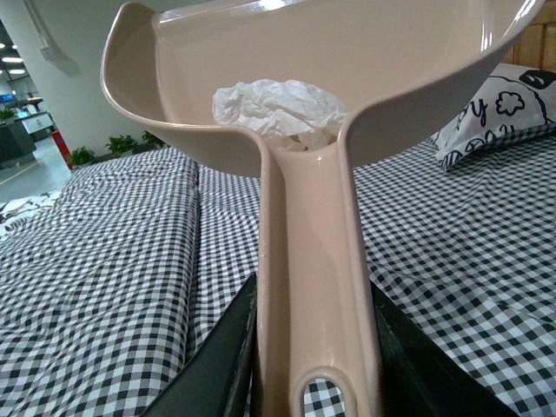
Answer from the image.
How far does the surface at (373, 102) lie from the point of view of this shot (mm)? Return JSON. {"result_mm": 108}
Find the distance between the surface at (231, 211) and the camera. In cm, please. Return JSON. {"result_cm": 94.8}
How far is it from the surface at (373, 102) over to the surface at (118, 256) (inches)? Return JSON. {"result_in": 26.7}
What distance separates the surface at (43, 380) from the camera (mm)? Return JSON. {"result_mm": 425}
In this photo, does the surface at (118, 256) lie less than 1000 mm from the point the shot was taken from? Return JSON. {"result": true}
